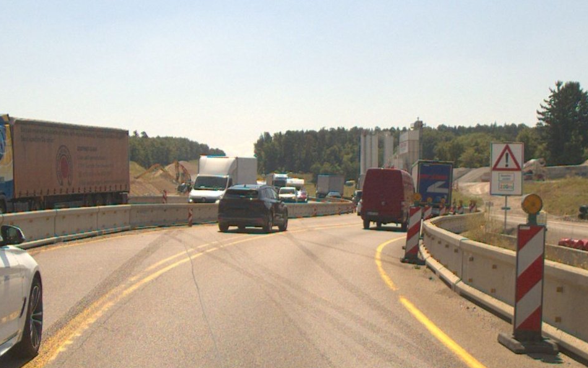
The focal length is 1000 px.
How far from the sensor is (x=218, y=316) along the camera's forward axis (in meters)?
11.9

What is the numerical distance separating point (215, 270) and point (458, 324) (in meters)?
7.22

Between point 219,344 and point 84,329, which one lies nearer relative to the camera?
point 219,344

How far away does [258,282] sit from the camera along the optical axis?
16198mm

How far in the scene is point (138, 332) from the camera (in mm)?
10362

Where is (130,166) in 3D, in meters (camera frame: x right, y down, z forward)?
(-8.28, -0.83, 50.21)

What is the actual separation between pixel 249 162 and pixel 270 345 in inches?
1796

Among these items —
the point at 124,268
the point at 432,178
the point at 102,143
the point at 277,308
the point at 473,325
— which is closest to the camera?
the point at 473,325

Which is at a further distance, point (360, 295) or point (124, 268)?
point (124, 268)

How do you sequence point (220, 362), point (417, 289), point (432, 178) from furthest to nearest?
point (432, 178) > point (417, 289) > point (220, 362)

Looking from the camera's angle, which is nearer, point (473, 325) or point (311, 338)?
point (311, 338)

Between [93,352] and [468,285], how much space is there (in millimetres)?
7504

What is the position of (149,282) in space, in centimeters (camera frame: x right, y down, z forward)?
(-231, 149, 1586)

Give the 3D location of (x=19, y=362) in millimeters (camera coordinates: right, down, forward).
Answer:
(-2141, 1327, 7687)

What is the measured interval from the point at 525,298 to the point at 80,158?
116 ft

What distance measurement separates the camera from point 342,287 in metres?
15.8

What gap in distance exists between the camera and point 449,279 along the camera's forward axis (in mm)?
17879

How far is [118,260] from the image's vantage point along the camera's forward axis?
779 inches

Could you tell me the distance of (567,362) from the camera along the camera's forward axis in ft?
31.9

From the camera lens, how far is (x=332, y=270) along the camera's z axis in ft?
63.5

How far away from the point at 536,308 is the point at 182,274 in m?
8.26

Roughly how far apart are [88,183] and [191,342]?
35.6 meters

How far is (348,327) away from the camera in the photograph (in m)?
11.5
